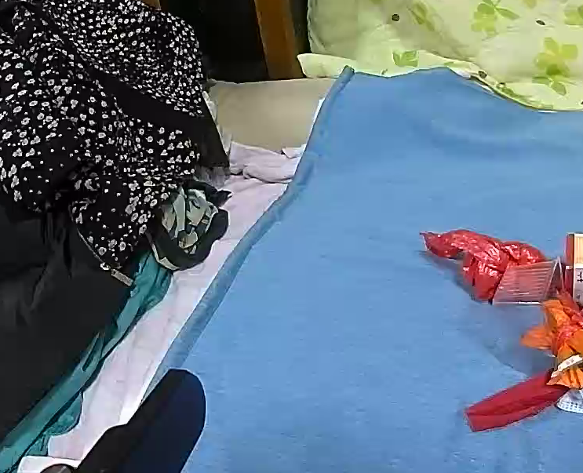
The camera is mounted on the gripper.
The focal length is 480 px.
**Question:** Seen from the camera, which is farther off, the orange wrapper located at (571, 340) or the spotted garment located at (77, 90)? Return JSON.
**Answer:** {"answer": "spotted garment"}

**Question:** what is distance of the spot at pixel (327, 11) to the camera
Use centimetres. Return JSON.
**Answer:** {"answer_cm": 110.4}

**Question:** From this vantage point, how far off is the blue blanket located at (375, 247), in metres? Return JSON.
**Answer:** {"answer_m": 0.523}

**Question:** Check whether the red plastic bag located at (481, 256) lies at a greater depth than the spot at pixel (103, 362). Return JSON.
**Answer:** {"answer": false}

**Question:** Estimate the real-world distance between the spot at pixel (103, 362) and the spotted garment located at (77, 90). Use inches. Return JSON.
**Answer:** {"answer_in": 14.0}

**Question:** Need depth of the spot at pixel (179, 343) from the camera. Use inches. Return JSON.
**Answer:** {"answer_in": 18.2}

